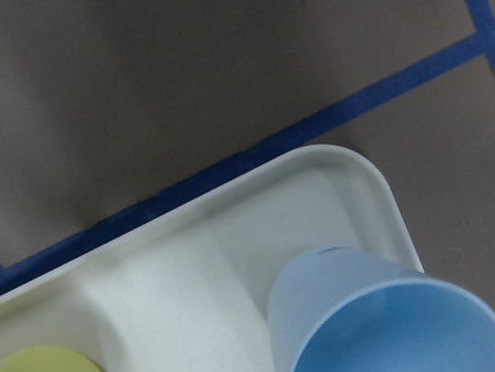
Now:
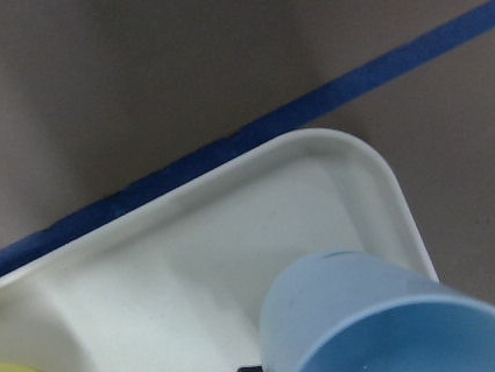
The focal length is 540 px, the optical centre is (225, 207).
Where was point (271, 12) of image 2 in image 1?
[283, 44]
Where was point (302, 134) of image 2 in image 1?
[309, 149]
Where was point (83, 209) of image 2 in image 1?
[119, 212]
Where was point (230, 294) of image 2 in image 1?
[245, 287]
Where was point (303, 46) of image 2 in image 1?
[310, 73]
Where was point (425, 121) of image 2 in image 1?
[414, 138]
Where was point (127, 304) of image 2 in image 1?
[156, 295]
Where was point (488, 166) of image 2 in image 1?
[468, 176]
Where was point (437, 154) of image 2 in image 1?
[424, 166]
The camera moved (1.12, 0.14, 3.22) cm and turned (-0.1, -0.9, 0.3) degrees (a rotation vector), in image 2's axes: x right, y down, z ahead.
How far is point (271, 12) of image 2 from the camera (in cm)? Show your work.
Match in image 1: (283, 44)
Lens distortion: small
With the camera's turn undone = (283, 44) rotated by (0.1, 0.9, -0.3) degrees = (291, 42)
Shift in y = 42 − 12 = 30 px
Pixels from centre = 42 − 207 = -165 px
Depth = (focal length × move down − pixels from centre × move ahead) ÷ shift = (540 × 0.14 − (-165) × 3.22) ÷ 30 = (75.6 − (-531.3)) ÷ 30 = 606.9 ÷ 30 = 20.2 cm
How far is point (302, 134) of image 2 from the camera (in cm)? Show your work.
Match in image 1: (309, 149)
Lens distortion: small
With the camera's turn undone = (309, 149) rotated by (0.1, 0.9, -0.3) degrees = (317, 147)
Shift in x = 317 − 302 = 15 px
Pixels from centre = 317 − 225 = 92 px
Depth = (focal length × move right − pixels from centre × move ahead) ÷ shift = (540 × 1.12 − 92 × 3.22) ÷ 15 = (604.8 − 296.24) ÷ 15 = 308.56 ÷ 15 = 20.6 cm
